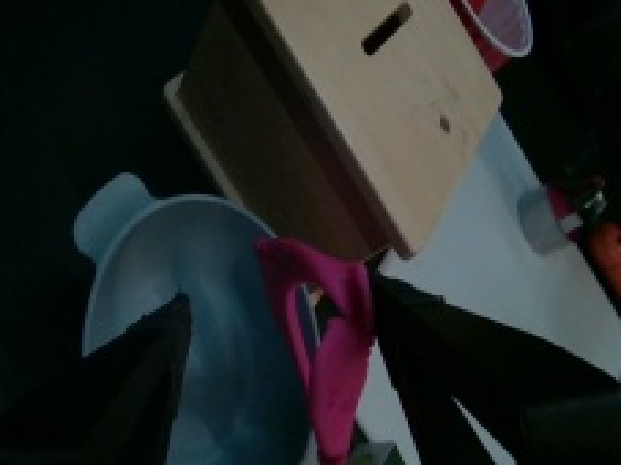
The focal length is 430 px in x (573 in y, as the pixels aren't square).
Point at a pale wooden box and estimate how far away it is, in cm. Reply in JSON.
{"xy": [335, 91], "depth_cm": 23.9}
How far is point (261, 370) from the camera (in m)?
0.270
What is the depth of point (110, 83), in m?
0.311
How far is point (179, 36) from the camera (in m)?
0.351
